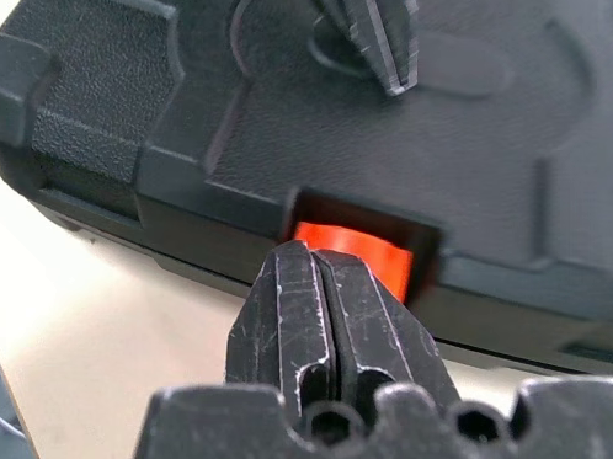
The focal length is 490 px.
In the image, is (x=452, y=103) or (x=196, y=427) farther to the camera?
(x=452, y=103)

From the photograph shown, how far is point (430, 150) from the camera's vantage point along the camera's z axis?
0.131 m

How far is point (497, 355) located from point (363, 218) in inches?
2.20

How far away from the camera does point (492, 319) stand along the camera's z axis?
0.123 metres

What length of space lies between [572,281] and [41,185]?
14.1 cm

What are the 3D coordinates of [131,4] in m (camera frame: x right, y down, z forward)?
(-0.052, -0.067, 0.145)

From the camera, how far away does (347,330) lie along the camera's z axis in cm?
6.7

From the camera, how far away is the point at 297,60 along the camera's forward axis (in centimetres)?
14.2

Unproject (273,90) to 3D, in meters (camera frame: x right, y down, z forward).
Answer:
(-0.009, -0.038, 0.136)

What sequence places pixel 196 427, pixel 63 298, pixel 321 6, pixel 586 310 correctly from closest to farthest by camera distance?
1. pixel 196 427
2. pixel 586 310
3. pixel 321 6
4. pixel 63 298

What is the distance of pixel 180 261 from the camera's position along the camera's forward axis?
14.5 cm

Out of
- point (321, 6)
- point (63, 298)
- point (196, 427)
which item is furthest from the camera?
point (63, 298)

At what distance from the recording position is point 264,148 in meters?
0.127

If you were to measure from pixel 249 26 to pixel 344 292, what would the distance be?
0.102 metres

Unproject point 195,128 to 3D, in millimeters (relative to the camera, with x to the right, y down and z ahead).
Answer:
(-29, -26, 127)

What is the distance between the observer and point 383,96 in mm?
139

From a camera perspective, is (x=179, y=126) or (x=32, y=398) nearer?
(x=179, y=126)

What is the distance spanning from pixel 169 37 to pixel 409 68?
0.225 ft

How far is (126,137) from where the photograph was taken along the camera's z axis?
4.89 inches

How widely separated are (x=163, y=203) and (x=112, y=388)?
6.9 centimetres

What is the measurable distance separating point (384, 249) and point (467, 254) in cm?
1.9

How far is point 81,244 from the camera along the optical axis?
171 mm
